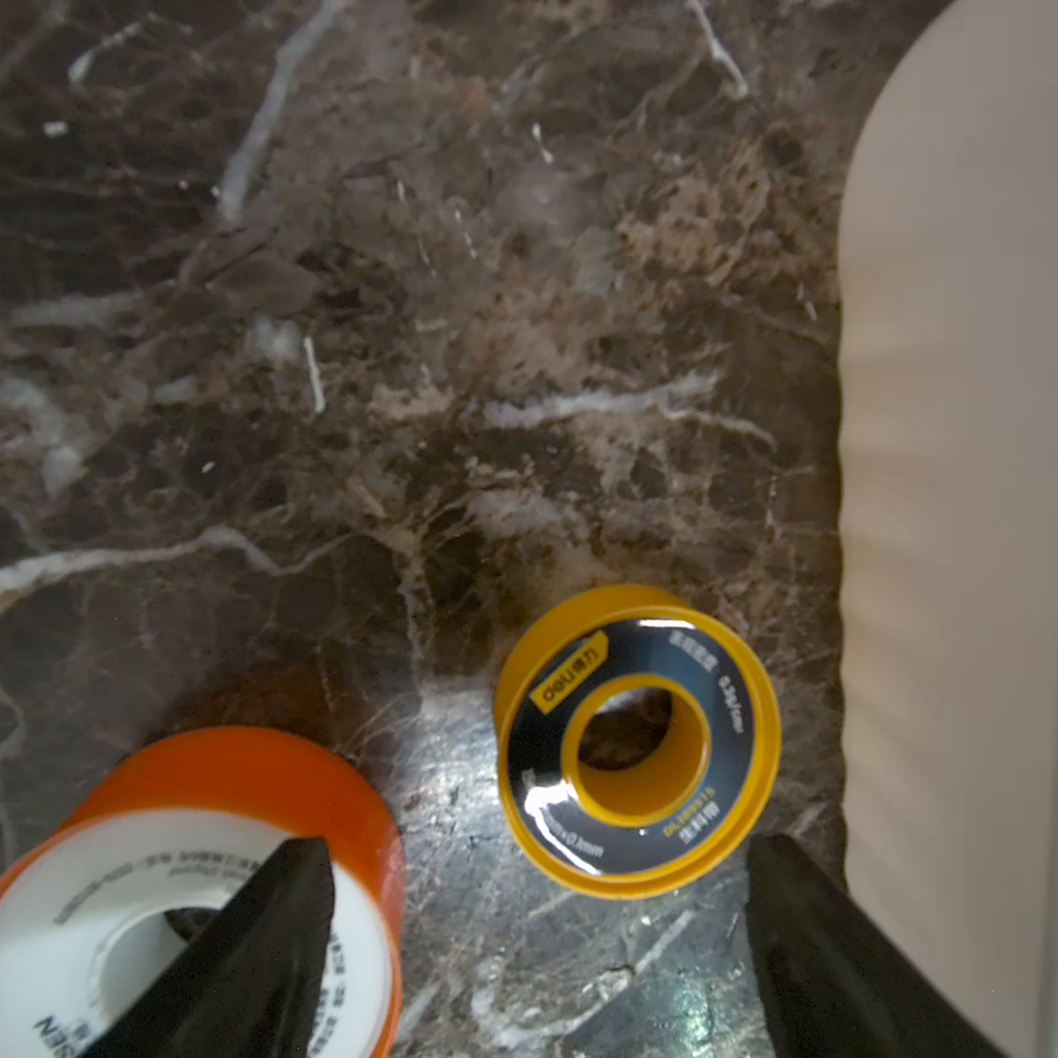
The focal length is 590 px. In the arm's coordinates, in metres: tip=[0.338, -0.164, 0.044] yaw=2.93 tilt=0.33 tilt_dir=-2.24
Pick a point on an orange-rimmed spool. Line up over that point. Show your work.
Orange-rimmed spool: pixel (68, 938)
Going straight down, the gripper lands at: (522, 801)
Error right in the image: about -0.077 m
Error up in the image: about -0.013 m
Image right, in the arm's axes = (cos(yaw), sin(yaw)) = (cos(2.93), sin(2.93)) = (-0.978, 0.210)
Image up, in the arm's axes = (-sin(yaw), cos(yaw)) = (-0.210, -0.978)
Move = error right * image right + error up * image up = -0.077 * (-0.978, 0.210) + (-0.013) * (-0.210, -0.978) = (0.078, -0.003) m
New position = tip + move = (0.338, -0.164) + (0.078, -0.003) = (0.416, -0.167) m
Length of the move = sqrt(0.078^2 + (-0.003)^2) = 0.078 m
Lined up to begin with (within 0.02 m)? 0.078 >= 0.02, so no
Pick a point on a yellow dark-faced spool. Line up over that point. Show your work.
Yellow dark-faced spool: pixel (626, 831)
Going straight down, the gripper lands at: (522, 801)
Error right in the image: about 0.020 m
Error up in the image: about -0.009 m
Image right, in the arm's axes = (cos(yaw), sin(yaw)) = (cos(2.93), sin(2.93)) = (-0.978, 0.210)
Image up, in the arm's axes = (-sin(yaw), cos(yaw)) = (-0.210, -0.978)
Move = error right * image right + error up * image up = 0.020 * (-0.978, 0.210) + (-0.009) * (-0.210, -0.978) = (-0.018, 0.013) m
New position = tip + move = (0.338, -0.164) + (-0.018, 0.013) = (0.320, -0.151) m
Length of the move = sqrt((-0.018)^2 + 0.013^2) = 0.022 m
Lined up to begin with (within 0.02 m)? 0.022 >= 0.02, so no
